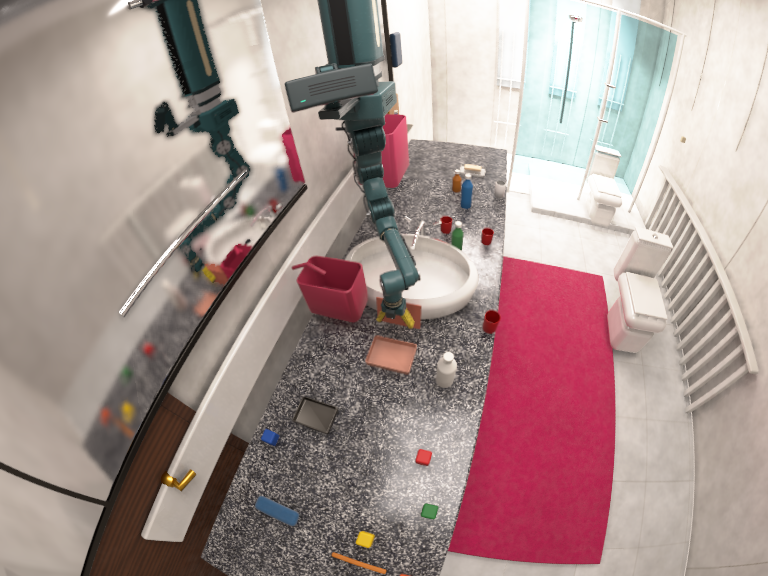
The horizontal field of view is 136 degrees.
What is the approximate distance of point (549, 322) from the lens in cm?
222.1

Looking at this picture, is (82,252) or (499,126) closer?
(82,252)

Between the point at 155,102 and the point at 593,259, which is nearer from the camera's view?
the point at 155,102

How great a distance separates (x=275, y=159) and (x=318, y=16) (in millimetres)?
800

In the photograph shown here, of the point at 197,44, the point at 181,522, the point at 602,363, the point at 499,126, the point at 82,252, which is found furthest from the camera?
the point at 499,126

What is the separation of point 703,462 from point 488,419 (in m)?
1.721

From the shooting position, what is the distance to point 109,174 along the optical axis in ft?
1.661

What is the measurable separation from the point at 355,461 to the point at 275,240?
3.048 ft

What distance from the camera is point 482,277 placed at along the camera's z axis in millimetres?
1520

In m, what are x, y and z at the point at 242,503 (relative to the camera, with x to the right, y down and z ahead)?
(-0.522, 0.795, 0.934)

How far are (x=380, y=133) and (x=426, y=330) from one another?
0.809 metres

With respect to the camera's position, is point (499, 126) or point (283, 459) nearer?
point (283, 459)

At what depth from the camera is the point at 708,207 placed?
165.7 centimetres

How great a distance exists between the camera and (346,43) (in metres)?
0.707

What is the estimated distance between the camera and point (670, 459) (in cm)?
138.9

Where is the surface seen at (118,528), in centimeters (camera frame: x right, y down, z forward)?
(-81.5, 73.8, 55.5)

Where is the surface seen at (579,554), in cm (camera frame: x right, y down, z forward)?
(112.6, 153.4, 117.4)

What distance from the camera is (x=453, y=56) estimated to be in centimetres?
316.8

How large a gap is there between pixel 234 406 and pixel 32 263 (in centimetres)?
89.7

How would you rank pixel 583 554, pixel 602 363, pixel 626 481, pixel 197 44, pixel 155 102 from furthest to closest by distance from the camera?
1. pixel 602 363
2. pixel 626 481
3. pixel 583 554
4. pixel 197 44
5. pixel 155 102

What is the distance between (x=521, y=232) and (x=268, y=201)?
250.5cm

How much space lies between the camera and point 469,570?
49.73 inches

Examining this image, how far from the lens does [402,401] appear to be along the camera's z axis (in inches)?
46.07
